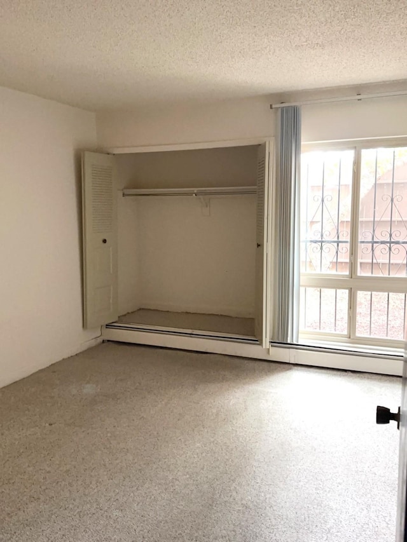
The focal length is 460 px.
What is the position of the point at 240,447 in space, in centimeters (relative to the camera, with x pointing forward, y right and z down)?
(287, 23, 111)

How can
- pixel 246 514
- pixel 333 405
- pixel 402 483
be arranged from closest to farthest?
pixel 402 483 < pixel 246 514 < pixel 333 405

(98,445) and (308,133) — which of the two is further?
(308,133)

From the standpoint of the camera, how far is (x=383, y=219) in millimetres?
4156

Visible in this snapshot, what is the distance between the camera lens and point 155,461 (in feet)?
8.85

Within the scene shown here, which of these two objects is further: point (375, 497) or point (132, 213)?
point (132, 213)

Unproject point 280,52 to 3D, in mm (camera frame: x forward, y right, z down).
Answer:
(3033, 511, -1458)

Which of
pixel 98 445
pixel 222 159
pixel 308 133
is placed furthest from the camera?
pixel 222 159

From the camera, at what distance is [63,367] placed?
432 cm

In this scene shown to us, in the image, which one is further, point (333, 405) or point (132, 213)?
point (132, 213)

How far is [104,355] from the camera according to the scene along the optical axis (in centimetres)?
468

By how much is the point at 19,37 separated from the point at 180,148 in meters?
2.08

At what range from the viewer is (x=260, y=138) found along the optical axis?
428 cm

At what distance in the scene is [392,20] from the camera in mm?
2521

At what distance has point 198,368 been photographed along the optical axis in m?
4.28

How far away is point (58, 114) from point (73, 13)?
2.13 meters

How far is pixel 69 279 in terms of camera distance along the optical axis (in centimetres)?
464

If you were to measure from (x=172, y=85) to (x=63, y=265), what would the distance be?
6.64 feet

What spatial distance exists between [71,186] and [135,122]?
959 mm

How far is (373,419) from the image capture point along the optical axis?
324 cm

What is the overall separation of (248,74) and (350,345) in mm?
2561

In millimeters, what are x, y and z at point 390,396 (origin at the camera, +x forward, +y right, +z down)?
(3588, 1476, 988)

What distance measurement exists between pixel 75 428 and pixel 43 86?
8.99 ft
